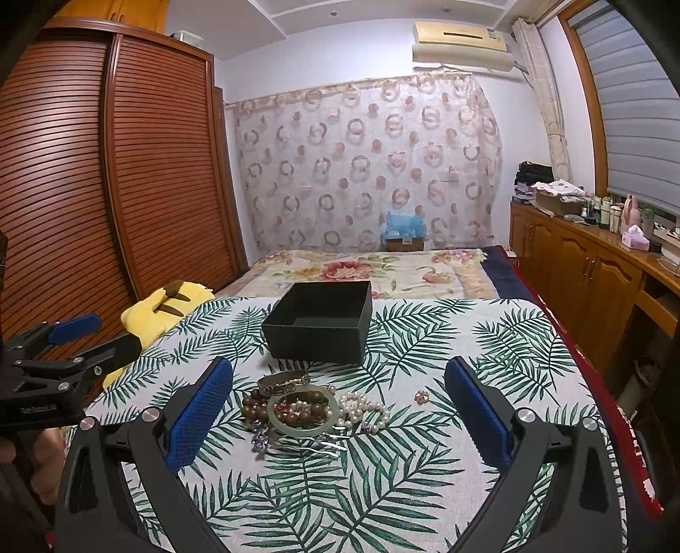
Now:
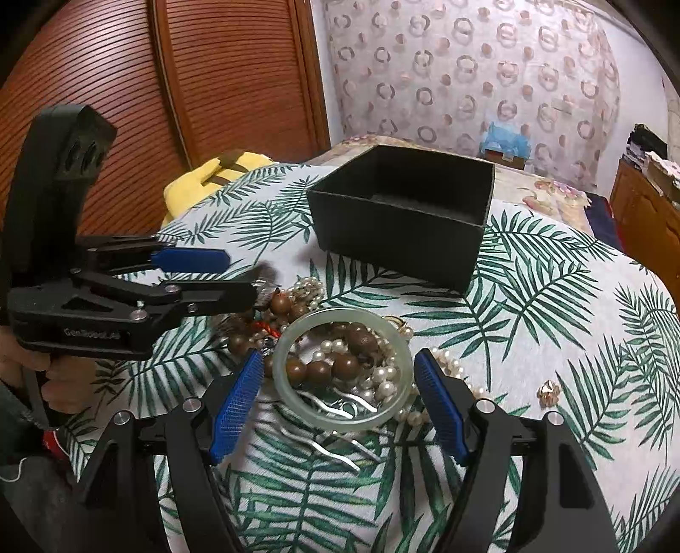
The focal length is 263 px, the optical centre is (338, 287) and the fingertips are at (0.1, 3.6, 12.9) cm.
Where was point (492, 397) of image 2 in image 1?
[386, 407]
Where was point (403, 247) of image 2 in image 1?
[320, 348]
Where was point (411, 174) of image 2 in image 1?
[318, 300]
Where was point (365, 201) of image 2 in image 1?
[294, 327]
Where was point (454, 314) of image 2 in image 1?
[357, 375]
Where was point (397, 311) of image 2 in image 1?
[325, 381]
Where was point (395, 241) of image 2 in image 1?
[315, 346]
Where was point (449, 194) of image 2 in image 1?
[343, 308]
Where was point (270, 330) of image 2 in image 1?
[262, 402]
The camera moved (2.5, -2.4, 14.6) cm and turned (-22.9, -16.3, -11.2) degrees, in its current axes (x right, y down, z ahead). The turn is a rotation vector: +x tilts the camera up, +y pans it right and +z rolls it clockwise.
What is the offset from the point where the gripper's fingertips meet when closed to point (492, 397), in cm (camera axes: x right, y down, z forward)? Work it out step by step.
Same point in image 1: (386, 407)
Lens distortion: large, but it mostly cancels out here
With the camera's turn undone = (386, 407) rotated by (22.9, 16.3, 11.2) degrees = (446, 313)
Disparity in y = 313 − 397 = -84 px
Pixels from centre = 313 − 287 = 26 px
Depth = (focal length × move down − pixels from centre × move ahead) / disparity = (263 × (-2.4) − 26 × 14.6) / (-84) = (-631.2 − 379.6) / (-84) = -1010.8 / (-84) = 12.0 cm
Right of the camera ≈ 8.7 cm
Down from the camera ≈ 6.2 cm
Offset = (right, down, depth) − fingertips = (8.7, 6.2, 12.0) − (0.1, 3.6, 12.9) = (8.6, 2.6, -0.9) cm
If I closed now, would that point be between the fingertips? no
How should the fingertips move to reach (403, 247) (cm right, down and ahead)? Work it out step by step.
Same point in image 1: (320, 348)
Lens distortion: small
With the camera's turn undone = (320, 348) rotated by (22.9, 16.3, 11.2) degrees = (395, 244)
Disparity in x = 395 − 403 = -8 px, too small to triangulate
Estimated depth ≈ 17.4 cm
Right of the camera = (x − centre x) × depth / focal length = (403 − 338) × 17.4 / 263 = 4.3 cm
Down from the camera = (y − centre y) × depth / focal length = (247 − 287) × 17.4 / 263 = -2.6 cm
Offset = (right, down, depth) − fingertips = (4.3, -2.6, 17.4) − (0.1, 3.6, 12.9) = (4.2, -6.2, 4.5) cm
If I closed now, would that point be between the fingertips? no
